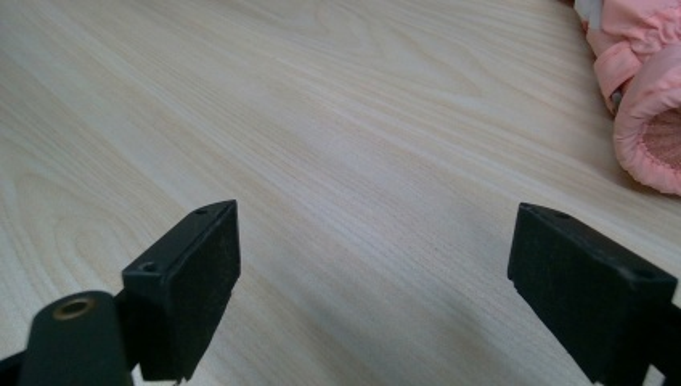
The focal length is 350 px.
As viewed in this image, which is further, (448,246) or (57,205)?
(57,205)

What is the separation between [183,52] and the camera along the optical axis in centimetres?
20.2

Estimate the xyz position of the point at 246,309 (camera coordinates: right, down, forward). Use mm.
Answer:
(-33, 41, 125)

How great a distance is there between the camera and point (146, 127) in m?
0.173

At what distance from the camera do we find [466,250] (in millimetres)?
130

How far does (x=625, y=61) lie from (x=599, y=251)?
0.116 metres

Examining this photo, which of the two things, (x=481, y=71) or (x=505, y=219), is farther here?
(x=481, y=71)

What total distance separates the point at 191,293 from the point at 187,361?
0.012 meters

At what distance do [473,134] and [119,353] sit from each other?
151 mm

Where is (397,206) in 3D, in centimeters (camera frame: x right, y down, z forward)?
(2.4, 0.5, 14.1)

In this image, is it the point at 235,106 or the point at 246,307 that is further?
the point at 235,106

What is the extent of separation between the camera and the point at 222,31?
0.210 metres

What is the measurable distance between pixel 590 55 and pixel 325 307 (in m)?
0.183

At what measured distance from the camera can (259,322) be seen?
122 mm

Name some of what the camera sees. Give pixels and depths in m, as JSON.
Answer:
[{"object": "table", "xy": [338, 121], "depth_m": 0.167}]

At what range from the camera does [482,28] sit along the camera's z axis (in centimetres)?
19.5

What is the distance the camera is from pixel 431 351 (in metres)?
0.114

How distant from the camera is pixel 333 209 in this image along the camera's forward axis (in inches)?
5.62
